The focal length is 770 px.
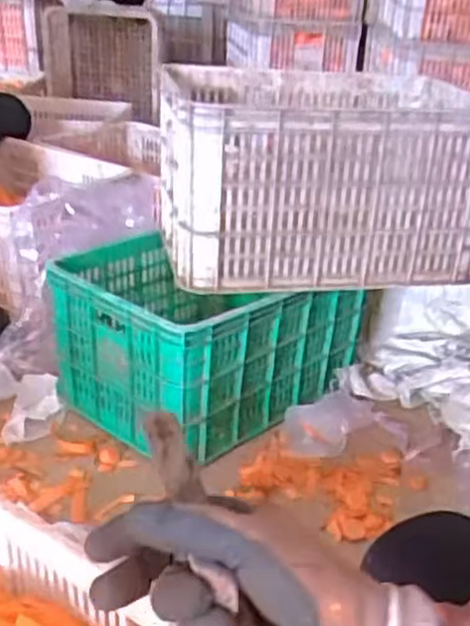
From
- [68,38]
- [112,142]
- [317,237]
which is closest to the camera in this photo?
[317,237]

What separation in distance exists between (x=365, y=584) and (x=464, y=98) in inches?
44.35

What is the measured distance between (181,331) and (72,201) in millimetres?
523

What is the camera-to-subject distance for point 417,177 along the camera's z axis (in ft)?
3.905

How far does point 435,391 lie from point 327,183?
0.437 metres

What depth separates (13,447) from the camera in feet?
3.933

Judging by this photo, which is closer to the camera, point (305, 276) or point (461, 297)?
point (305, 276)

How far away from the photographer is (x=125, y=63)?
274.6 centimetres

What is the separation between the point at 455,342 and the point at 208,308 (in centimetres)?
47.5

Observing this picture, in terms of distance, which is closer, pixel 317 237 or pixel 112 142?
pixel 317 237

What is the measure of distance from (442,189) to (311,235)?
21.6cm

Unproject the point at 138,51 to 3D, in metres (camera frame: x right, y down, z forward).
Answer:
(-0.328, -0.892, 2.731)

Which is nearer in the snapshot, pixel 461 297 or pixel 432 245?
pixel 432 245

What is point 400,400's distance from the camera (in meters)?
1.385

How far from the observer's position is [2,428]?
124.1cm

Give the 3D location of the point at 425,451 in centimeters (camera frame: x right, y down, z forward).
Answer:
(31.3, 22.7, 123.0)

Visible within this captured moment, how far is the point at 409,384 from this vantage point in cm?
137.7

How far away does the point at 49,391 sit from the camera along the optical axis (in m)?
1.355

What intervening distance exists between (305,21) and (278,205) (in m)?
1.299

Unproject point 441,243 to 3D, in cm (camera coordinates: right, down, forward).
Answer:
(32.9, -10.9, 122.1)

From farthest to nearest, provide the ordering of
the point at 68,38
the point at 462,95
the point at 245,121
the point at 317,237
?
1. the point at 68,38
2. the point at 462,95
3. the point at 317,237
4. the point at 245,121

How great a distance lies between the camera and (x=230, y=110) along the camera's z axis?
3.557 feet

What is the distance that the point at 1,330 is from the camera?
1.446 metres
